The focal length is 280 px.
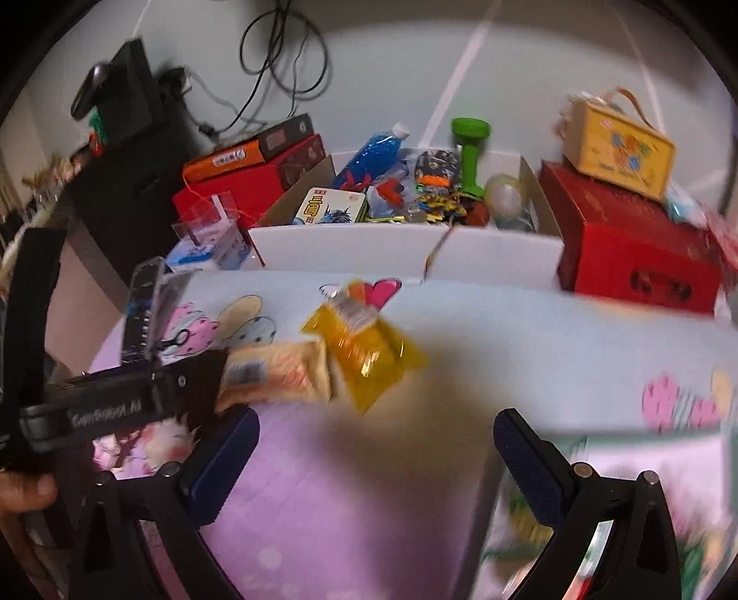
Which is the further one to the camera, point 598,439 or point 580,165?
point 580,165

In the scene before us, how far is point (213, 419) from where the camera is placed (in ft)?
0.74

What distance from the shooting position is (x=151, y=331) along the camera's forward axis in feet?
0.96

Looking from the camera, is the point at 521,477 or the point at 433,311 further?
the point at 433,311

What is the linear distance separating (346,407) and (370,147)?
452 millimetres

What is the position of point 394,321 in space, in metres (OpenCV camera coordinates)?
(0.019, -0.004, 0.266)

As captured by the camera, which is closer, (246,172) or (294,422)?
(294,422)

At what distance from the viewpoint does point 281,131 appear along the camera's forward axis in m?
0.42

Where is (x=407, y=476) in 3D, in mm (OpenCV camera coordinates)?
(24, 106, 179)

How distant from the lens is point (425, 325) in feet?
0.85

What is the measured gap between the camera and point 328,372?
0.24 meters

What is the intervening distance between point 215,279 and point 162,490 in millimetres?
383

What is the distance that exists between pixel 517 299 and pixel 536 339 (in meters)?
0.05

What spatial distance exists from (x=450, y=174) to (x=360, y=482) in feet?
1.57

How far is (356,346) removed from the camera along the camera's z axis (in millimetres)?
211

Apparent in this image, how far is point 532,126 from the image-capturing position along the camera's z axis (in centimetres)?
37.3

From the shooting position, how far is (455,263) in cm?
30.8

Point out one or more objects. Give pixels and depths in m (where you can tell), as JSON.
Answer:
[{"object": "green dumbbell", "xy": [470, 147], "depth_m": 0.419}, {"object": "white toy-filled box", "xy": [401, 245], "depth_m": 0.313}, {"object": "yellow handled case", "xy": [617, 147]}]
